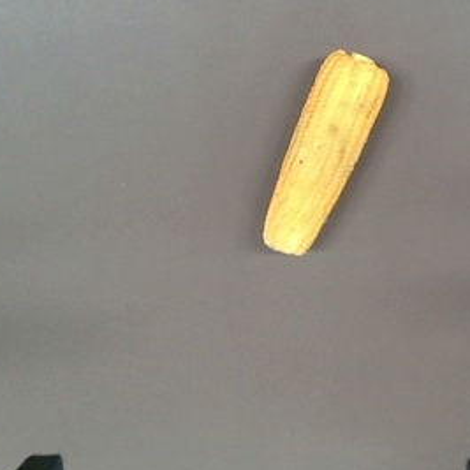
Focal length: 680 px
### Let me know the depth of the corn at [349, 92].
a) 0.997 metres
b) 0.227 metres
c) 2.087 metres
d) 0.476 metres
d) 0.476 metres

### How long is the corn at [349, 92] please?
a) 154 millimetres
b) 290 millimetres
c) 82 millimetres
a) 154 millimetres

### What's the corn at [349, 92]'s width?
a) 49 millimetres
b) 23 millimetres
a) 49 millimetres

